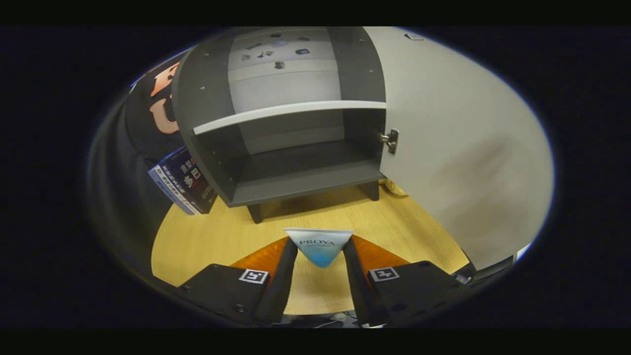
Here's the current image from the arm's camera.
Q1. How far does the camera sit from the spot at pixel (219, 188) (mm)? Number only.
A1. 285

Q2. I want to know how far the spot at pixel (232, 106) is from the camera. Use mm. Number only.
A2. 391

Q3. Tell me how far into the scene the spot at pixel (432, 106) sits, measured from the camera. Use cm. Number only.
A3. 16.2

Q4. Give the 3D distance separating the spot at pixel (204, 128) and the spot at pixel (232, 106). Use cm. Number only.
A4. 25.1

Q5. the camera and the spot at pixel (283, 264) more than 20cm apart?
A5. no

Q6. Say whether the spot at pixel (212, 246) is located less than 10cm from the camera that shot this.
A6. no

